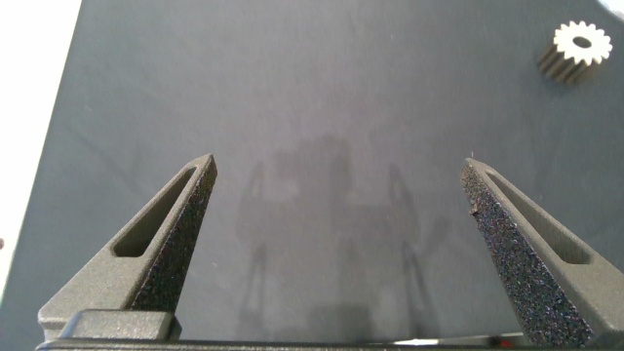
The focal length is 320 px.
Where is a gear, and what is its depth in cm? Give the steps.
Pixel: (577, 53)
Endpoints: (553, 40), (598, 66)
Size in pixels = √((598 - 553)² + (66 - 40)²) = 52 px
True size ≈ 3.9 cm
Distance = focal length · true size / size in pixels = 320 · 3.9 / 52 = 24.0 cm
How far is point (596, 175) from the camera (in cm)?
23.7
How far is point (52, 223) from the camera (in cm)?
24.7
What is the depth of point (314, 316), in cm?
21.4
